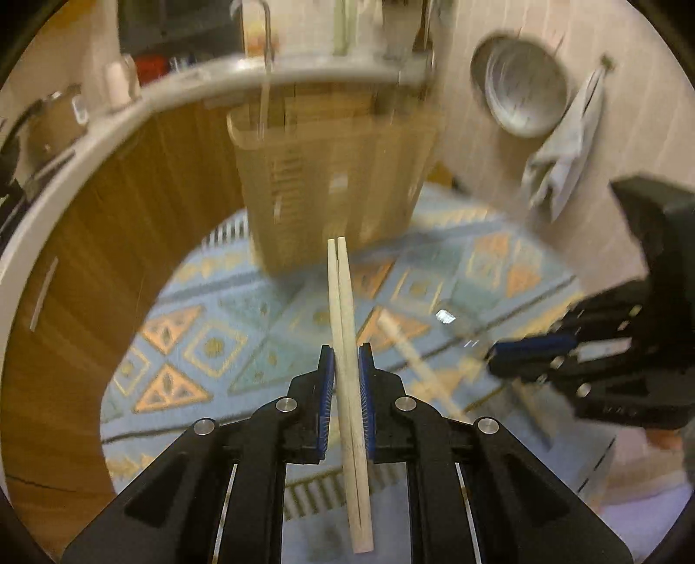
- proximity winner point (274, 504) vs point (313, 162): point (274, 504)
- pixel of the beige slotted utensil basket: (330, 182)
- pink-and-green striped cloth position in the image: not found
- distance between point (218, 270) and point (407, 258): 20.9cm
